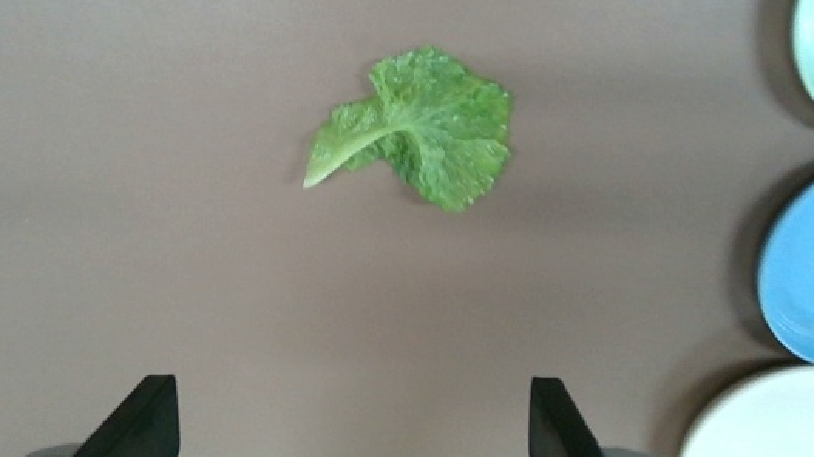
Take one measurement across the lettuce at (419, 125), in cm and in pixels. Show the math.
True size ≈ 14.3 cm
Endpoints: (331, 111), (507, 139)
Apparent size = √((507 − 331)² + (139 − 111)²) = 178 px
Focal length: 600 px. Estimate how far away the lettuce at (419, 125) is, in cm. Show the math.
Distance = focal length × true size / apparent size = 600 × 14.3 / 178 = 48.2 cm
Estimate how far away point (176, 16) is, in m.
0.46
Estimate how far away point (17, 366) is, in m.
0.53
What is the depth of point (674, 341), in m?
0.55
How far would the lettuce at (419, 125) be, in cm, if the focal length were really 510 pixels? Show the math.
Distance = focal length × true size / apparent size = 510 × 14.3 / 178 = 41.0 cm
